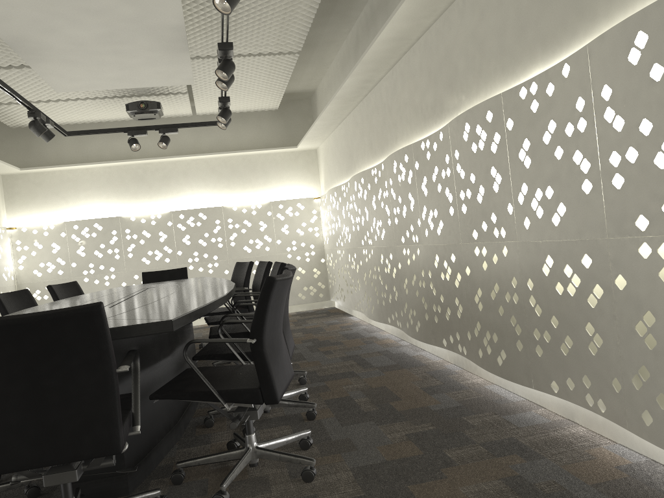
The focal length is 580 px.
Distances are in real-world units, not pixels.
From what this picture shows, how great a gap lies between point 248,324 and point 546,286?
1.93m

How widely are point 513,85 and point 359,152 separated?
2.78m

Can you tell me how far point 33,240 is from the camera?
6559 mm

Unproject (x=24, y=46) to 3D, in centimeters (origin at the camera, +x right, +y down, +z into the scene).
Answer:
(-175, -116, 329)

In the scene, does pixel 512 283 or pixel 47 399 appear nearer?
pixel 47 399

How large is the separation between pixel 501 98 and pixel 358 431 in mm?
1591

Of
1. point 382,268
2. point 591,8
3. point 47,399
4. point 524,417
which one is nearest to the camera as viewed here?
point 47,399

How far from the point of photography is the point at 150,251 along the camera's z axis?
6.93m

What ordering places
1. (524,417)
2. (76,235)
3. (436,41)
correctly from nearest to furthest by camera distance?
(524,417)
(436,41)
(76,235)

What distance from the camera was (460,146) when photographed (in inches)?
116

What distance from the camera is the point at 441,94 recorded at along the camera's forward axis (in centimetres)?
331

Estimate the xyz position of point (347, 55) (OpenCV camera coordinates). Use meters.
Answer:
(0.15, -1.77, 5.27)

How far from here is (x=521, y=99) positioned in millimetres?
2370

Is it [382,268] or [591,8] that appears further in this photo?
[382,268]

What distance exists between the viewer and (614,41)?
1768 mm

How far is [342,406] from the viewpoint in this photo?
2955 mm

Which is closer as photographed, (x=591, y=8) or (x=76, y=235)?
(x=591, y=8)

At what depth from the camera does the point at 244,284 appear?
4.73 m

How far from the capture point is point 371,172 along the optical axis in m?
4.73

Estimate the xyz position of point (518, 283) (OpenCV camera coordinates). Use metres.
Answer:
(0.83, 0.15, 2.55)

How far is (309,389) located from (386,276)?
145cm

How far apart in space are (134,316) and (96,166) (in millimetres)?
5194

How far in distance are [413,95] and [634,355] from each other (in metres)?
2.36
